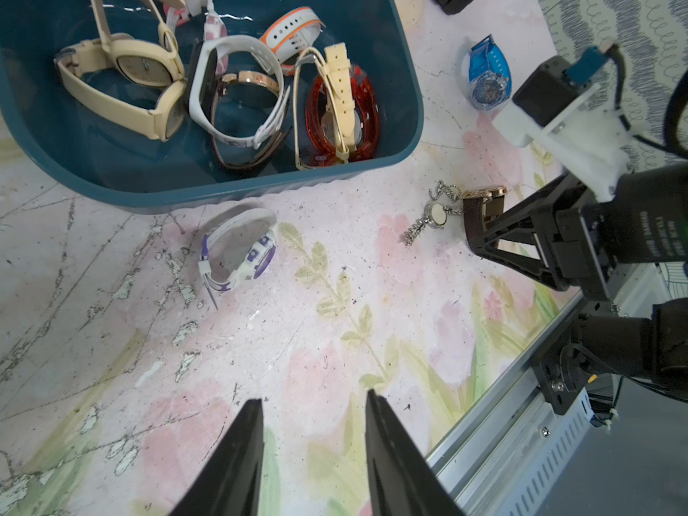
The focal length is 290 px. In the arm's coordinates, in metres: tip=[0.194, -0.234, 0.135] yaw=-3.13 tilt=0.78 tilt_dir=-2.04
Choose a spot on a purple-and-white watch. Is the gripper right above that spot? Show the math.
Purple-and-white watch: at (259, 255)
Spot straight below the gripper: (243, 361)
Error right in the picture ≈ 0.001 m
Error up in the picture ≈ 0.066 m
Picture right, in the arm's axes = (cos(yaw), sin(yaw)) = (cos(-3.13), sin(-3.13)) = (-1.000, -0.012)
Picture up, in the arm's axes = (-sin(yaw), cos(yaw)) = (0.012, -1.000)
Move = error right · picture right + error up · picture up = 0.001 · (-1.000, -0.012) + 0.066 · (0.012, -1.000) = (0.000, -0.066) m
New position = tip + move = (0.194, -0.234) + (0.000, -0.066) = (0.194, -0.300) m
Length of the move = √(0.000² + (-0.066)²) = 0.066 m
Lined up (within 0.02 m)? 0.066 ≥ 0.02, so no
